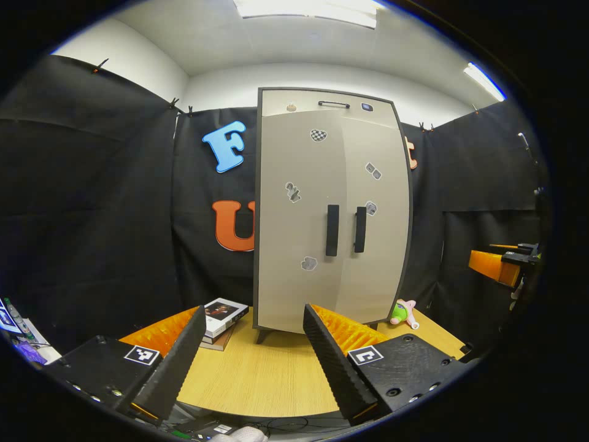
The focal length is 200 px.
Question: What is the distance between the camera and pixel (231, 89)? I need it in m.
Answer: Roughly 1.431 meters from the viewpoint.

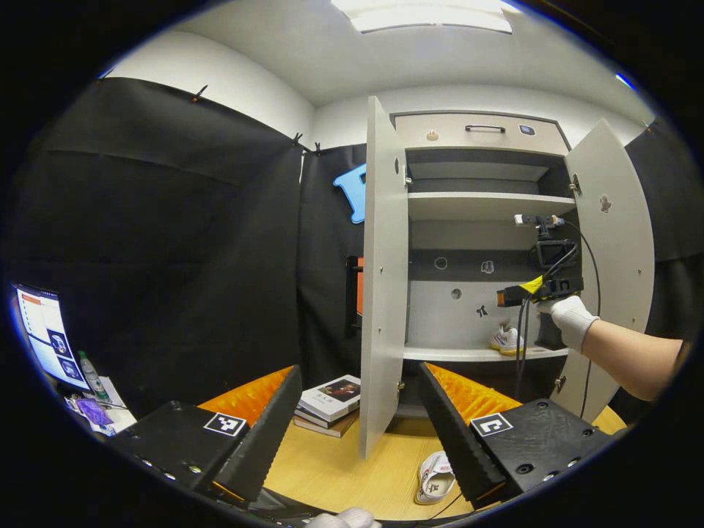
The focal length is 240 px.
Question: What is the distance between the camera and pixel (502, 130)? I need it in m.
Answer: Roughly 0.437 meters from the viewpoint.

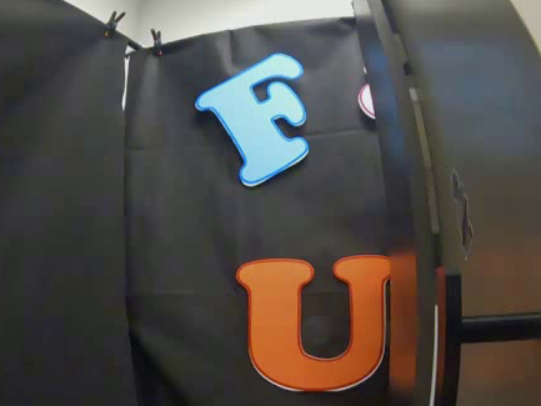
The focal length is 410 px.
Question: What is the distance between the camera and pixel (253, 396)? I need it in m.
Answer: Roughly 0.712 meters from the viewpoint.

